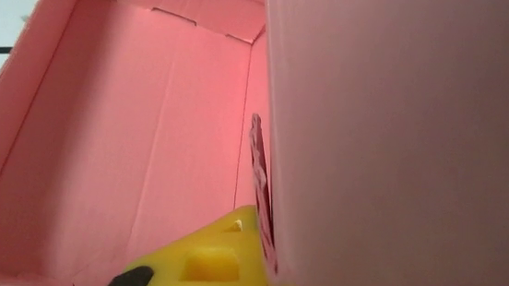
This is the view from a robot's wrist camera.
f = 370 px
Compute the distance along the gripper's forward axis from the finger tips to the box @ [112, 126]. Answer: 0.09 meters.
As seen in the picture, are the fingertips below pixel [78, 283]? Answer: No.
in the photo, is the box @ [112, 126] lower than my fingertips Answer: No.
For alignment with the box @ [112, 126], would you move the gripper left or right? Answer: Left.
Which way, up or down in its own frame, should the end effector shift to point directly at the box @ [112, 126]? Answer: Down.
